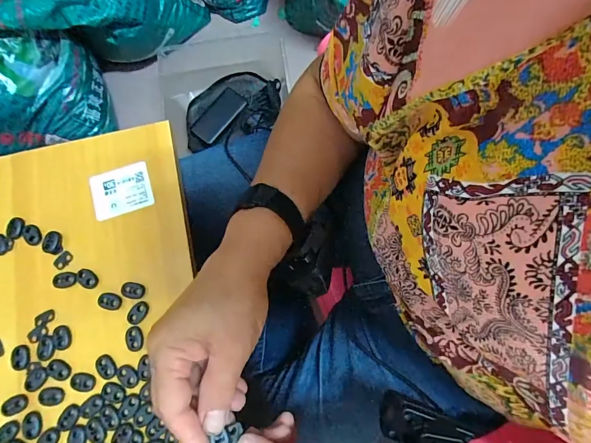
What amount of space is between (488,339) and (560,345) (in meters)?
0.043

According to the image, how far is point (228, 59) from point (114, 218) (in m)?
0.745

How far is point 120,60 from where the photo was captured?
34.84 inches

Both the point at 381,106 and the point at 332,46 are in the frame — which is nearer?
the point at 381,106

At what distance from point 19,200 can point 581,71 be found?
0.450 meters

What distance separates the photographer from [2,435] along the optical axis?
0.302 m

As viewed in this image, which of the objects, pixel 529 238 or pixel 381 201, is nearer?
pixel 529 238

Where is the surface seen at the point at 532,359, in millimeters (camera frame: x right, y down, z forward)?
(133, 77, 196)

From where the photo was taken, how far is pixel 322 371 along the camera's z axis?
0.398 m

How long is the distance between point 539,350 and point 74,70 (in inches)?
37.60

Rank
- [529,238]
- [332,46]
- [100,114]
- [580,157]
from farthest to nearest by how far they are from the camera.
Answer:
[100,114]
[332,46]
[529,238]
[580,157]

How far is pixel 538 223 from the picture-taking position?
0.549ft

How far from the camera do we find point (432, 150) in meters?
0.212

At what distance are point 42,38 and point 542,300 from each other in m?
0.984

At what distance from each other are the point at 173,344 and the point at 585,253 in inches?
8.86

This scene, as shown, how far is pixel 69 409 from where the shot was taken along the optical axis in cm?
30.8

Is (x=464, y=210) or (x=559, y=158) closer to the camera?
(x=559, y=158)

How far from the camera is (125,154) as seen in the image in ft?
1.215

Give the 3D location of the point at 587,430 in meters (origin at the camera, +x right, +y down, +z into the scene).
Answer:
(0.156, 0.112, 0.187)

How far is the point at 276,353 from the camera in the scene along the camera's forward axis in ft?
1.538

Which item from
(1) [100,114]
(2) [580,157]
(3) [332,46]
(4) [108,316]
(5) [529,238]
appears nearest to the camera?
(2) [580,157]

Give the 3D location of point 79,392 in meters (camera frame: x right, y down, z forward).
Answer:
(-0.192, 0.152, 0.311)

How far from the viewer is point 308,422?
36.1cm
